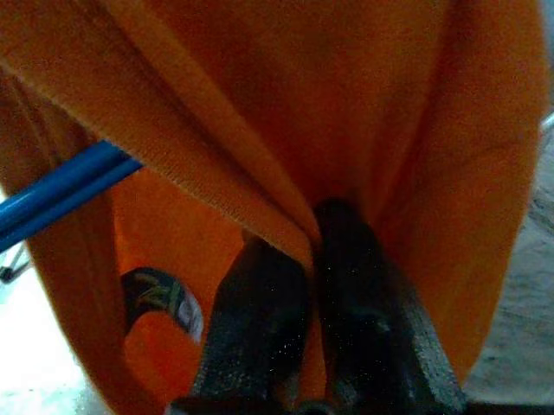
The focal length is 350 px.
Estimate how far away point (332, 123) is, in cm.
7.7
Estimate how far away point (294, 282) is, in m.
0.06
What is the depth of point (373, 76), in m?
0.07
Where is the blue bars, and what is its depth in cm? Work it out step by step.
Location: (61, 194)
Edge pixels: (48, 172), (72, 211)
Apparent size = √((72 - 48)² + (211 - 172)²) = 46 px
Real size ≈ 1.1 cm
Distance from the camera = focal length · real size / apparent size = 350 · 1.1 / 46 = 8.4 cm
